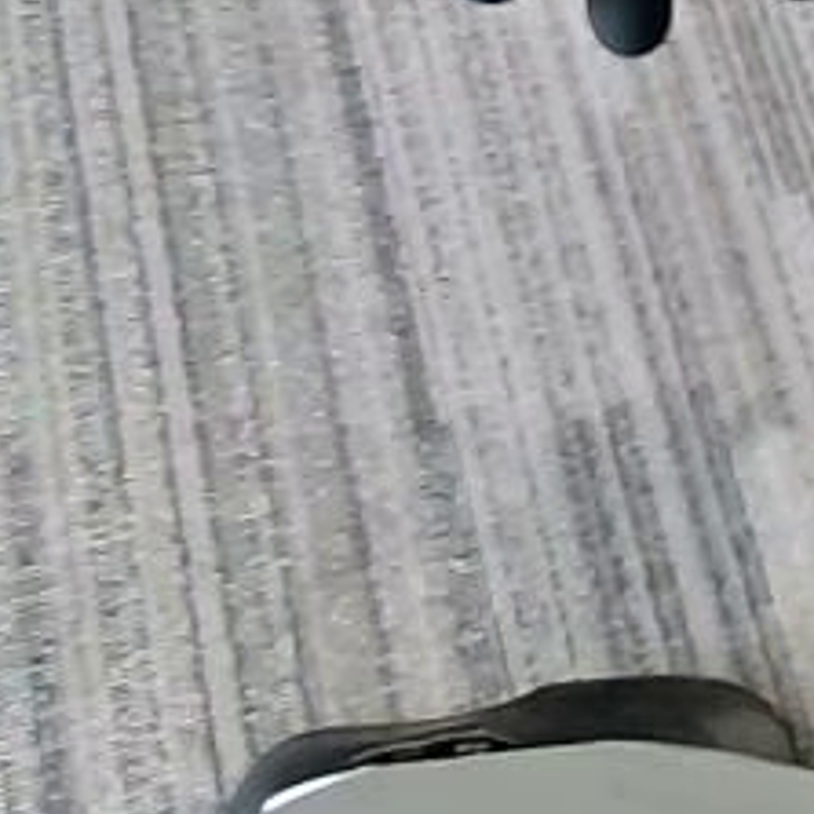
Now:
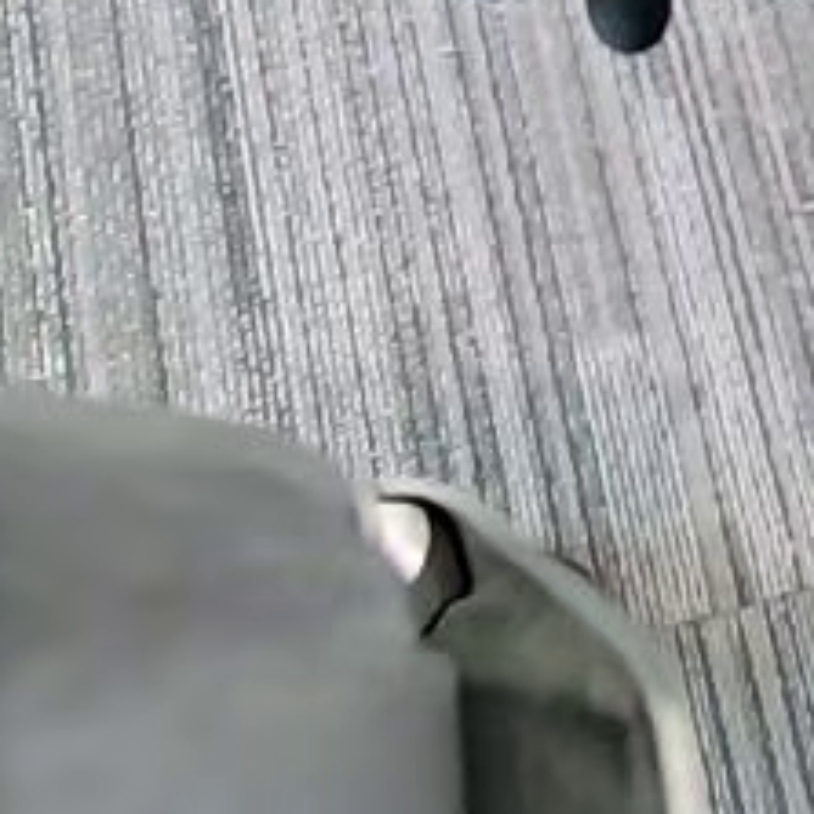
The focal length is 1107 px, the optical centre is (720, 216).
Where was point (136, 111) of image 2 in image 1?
[314, 257]
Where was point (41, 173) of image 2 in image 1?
[234, 324]
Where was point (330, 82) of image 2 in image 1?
[484, 210]
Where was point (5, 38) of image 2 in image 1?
[193, 199]
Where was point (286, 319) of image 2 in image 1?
[462, 443]
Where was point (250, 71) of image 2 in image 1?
[411, 207]
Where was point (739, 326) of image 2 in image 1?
out of view
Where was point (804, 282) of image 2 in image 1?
out of view
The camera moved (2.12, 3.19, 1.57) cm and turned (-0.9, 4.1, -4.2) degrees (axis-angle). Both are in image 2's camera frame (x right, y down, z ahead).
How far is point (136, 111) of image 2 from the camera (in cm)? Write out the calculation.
Same point in image 1: (314, 257)
Lens distortion: small
Without the rotation = (314, 257) rotated by (0.9, -4.1, 4.2) degrees = (220, 207)
Shift in y = 207 - 111 = 96 px
Pixels from centre = 207 - 216 = -9 px
Depth = (focal length · move down - pixels from centre · move ahead) / shift = (1107 · 3.19 - (-9) · 1.57) / 96 = (3531.33 - (-14.13)) / 96 = 3545.46 / 96 = 36.9 cm
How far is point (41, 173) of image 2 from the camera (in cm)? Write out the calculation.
Same point in image 1: (234, 324)
Lens distortion: small
Without the rotation = (234, 324) rotated by (0.9, -4.1, 4.2) degrees = (131, 270)
Shift in y = 270 - 173 = 97 px
Pixels from centre = 270 - 216 = 54 px
Depth = (focal length · move down - pixels from centre · move ahead) / shift = (1107 · 3.19 - 54 · 1.57) / 97 = (3531.33 - 84.78) / 97 = 3446.55 / 97 = 35.5 cm
